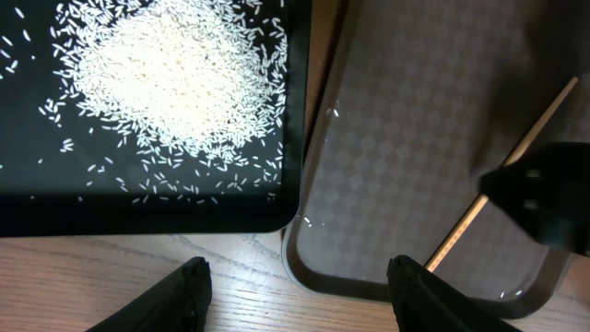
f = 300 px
Would you say the black tray @ (x=48, y=215) is left or right of the gripper? Reply in plain English. For the black tray @ (x=48, y=215), it's left.
Distance between end-effector fingertips and the brown tray @ (x=390, y=169)? Roughly is fine. Reply in plain English. Estimated at 8 in.
Along the approach vector, what's the offset from the TCP to the black tray @ (x=48, y=215)? Roughly is fine. Reply in plain English. 4 in forward.
